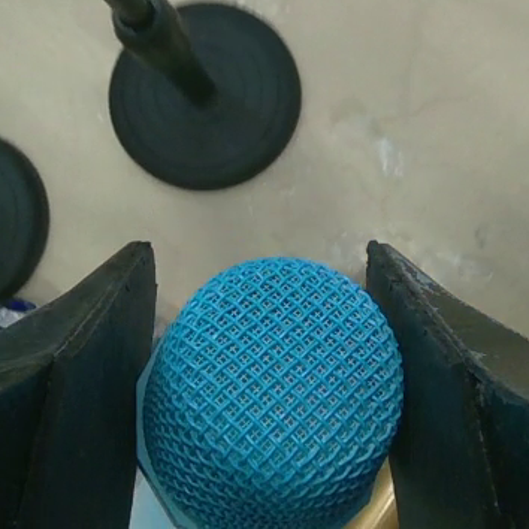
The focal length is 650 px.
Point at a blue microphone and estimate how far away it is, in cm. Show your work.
Position in the image: (272, 375)
Edge pixels: (139, 393), (401, 393)
Span in pixels = 401 - 139 = 262 px
Actual span ≈ 4.4 cm
Depth = focal length × actual span / span in pixels = 650 × 4.4 / 262 = 10.9 cm
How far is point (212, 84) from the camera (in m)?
0.358
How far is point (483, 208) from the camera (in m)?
0.364
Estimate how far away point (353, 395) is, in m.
0.104
